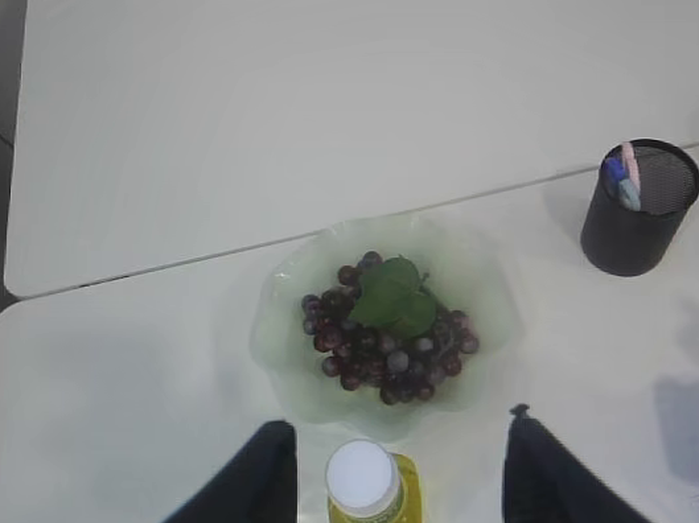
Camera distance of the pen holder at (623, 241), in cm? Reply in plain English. Measured from the camera, the pen holder at (623, 241) is 57.5 centimetres away.
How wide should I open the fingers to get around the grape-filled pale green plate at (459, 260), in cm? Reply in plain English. For the grape-filled pale green plate at (459, 260), the width is 24.1 centimetres.
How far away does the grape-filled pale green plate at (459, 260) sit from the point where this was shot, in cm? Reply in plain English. The camera is separated from the grape-filled pale green plate at (459, 260) by 60.5 centimetres.
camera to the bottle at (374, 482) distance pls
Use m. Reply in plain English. The z-distance from the camera to the bottle at (374, 482) is 0.355 metres.
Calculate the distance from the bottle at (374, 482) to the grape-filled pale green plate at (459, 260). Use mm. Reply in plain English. The distance from the bottle at (374, 482) to the grape-filled pale green plate at (459, 260) is 293 millimetres.
